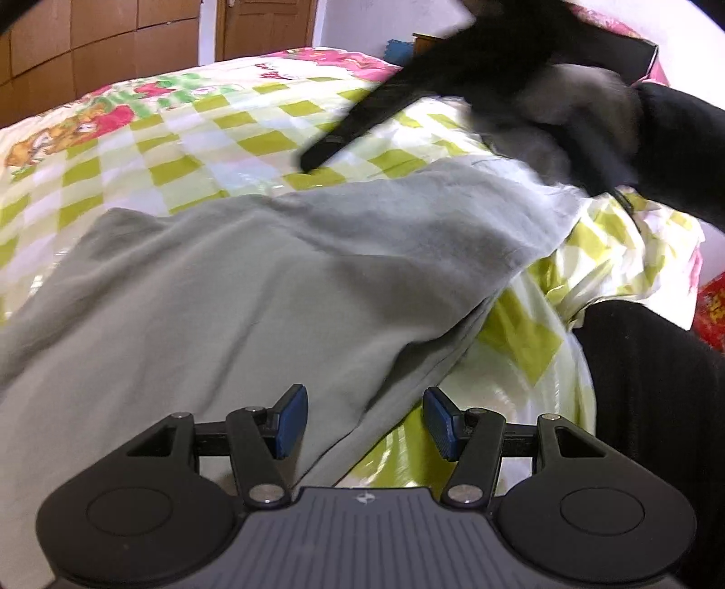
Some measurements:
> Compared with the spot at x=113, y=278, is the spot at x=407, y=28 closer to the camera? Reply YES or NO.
NO
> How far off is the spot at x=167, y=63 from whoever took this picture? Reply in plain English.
In camera coordinates, the spot at x=167, y=63 has a depth of 54.2 inches.
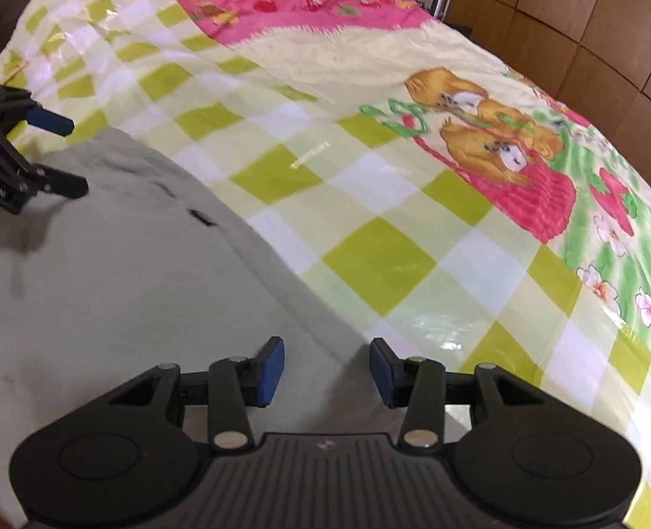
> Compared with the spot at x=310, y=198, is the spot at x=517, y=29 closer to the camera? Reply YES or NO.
NO
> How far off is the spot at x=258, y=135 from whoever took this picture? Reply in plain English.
In camera coordinates, the spot at x=258, y=135 has a depth of 10.7 inches.
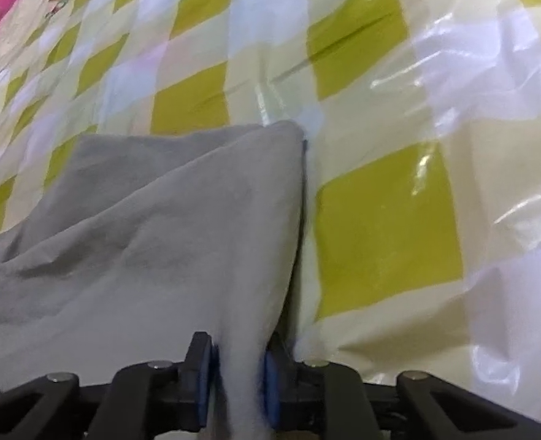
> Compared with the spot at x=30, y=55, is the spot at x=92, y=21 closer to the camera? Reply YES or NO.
YES
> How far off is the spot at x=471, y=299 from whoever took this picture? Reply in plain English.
In camera coordinates, the spot at x=471, y=299 has a depth of 4.8 inches.
